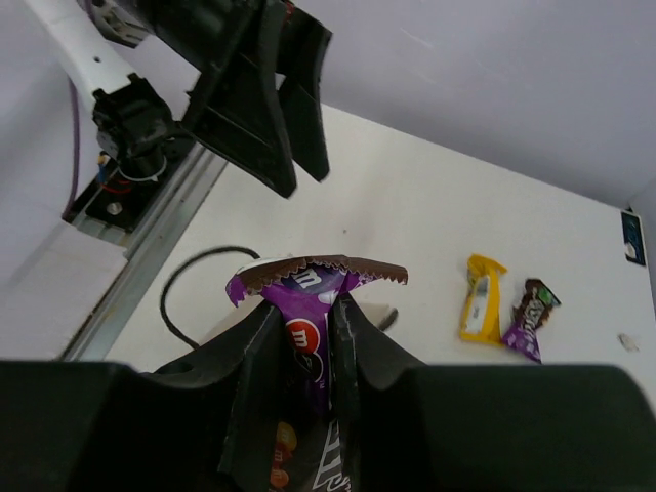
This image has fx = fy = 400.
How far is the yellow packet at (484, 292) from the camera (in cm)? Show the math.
Real size: about 11.5 cm
Opposite edges: (479, 341), (489, 258)
Apparent size = sqrt((489 - 479)^2 + (341 - 258)^2) = 84 px
Distance from the camera = focal length * real size / apparent size = 400 * 11.5 / 84 = 54.8 cm
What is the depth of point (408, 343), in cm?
52.2
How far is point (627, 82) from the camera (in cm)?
58.9
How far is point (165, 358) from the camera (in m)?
0.465
